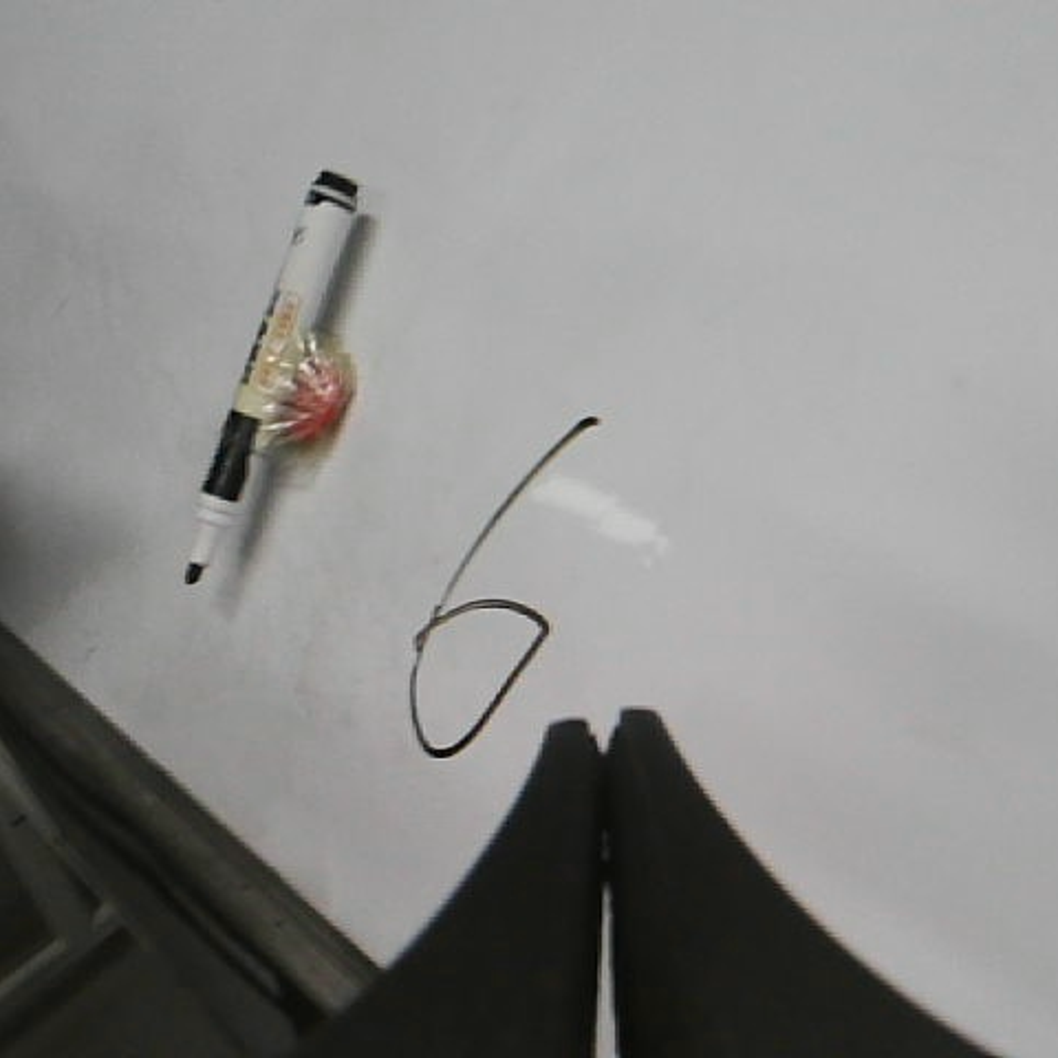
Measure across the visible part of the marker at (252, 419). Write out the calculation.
Real span ≈ 14.2 cm
Endpoints: (194, 582), (341, 176)
Span in the image = sqrt((341 - 194)^2 + (582 - 176)^2) = 432 px
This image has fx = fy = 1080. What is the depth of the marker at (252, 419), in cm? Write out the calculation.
Depth = focal length * real span / span in the image = 1080 * 14.2 / 432 = 35.5 cm
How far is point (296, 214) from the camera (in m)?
0.395
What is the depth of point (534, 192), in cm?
32.4
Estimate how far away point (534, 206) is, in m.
0.324
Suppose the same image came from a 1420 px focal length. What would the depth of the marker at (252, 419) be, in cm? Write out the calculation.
Depth = focal length * real span / span in the image = 1420 * 14.2 / 432 = 46.7 cm
